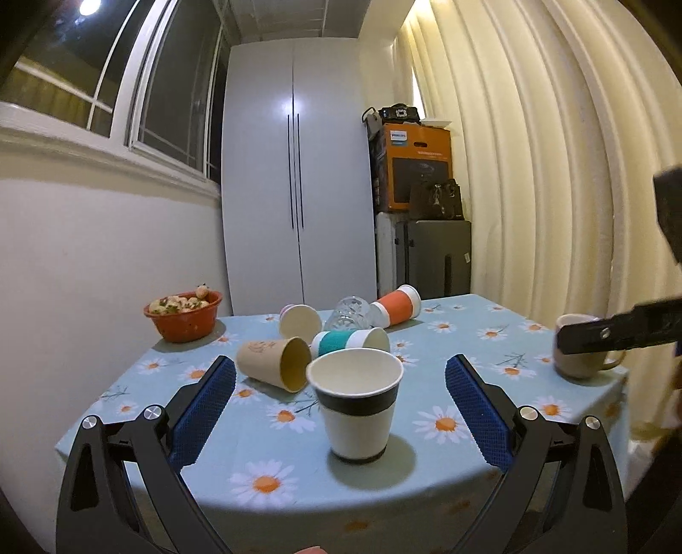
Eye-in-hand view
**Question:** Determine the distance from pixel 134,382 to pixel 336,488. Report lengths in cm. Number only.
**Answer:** 35.1

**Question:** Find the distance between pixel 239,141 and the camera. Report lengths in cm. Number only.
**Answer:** 149.1

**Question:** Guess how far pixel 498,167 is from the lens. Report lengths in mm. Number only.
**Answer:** 1007

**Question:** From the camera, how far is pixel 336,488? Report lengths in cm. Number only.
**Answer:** 16.9

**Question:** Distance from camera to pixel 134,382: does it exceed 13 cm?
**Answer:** yes

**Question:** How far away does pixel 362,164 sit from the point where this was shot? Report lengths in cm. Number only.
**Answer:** 163.3

